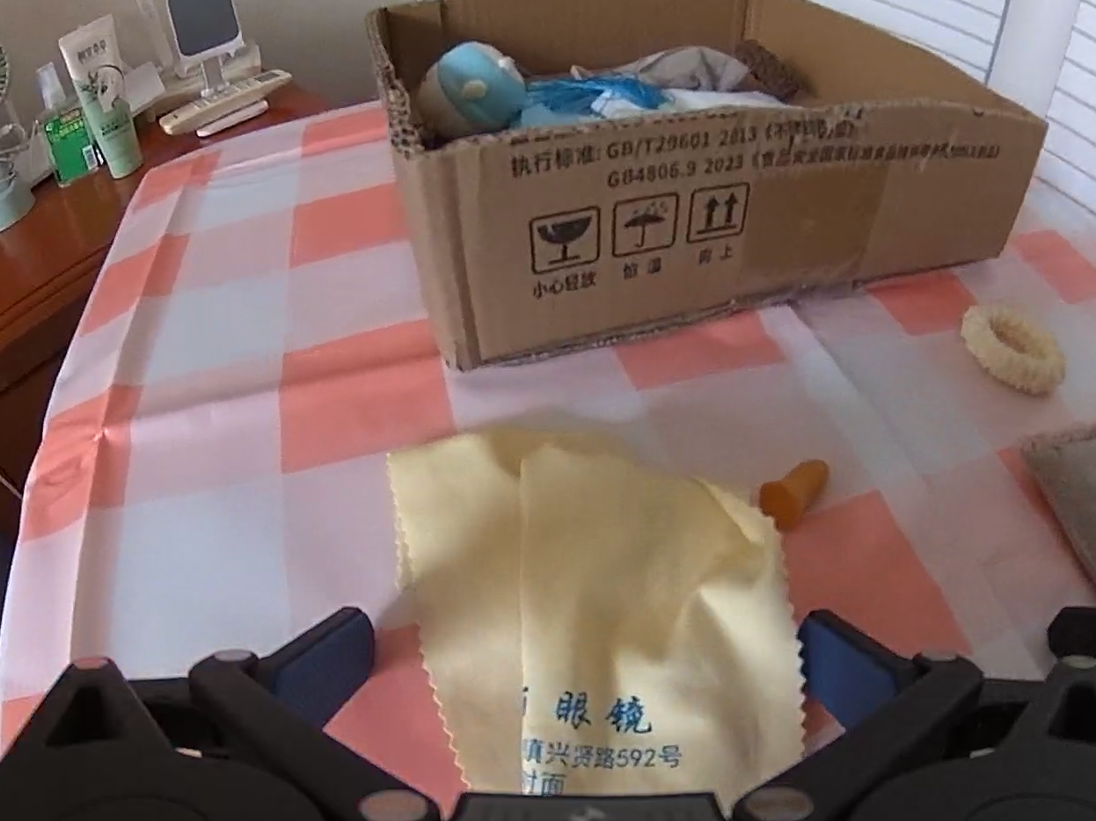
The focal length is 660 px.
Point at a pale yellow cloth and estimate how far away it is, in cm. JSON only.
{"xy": [586, 589], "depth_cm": 14.1}
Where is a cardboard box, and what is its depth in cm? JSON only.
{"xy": [551, 240], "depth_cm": 17.5}
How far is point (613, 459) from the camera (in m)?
0.154
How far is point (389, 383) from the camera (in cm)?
20.3
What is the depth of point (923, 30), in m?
0.403
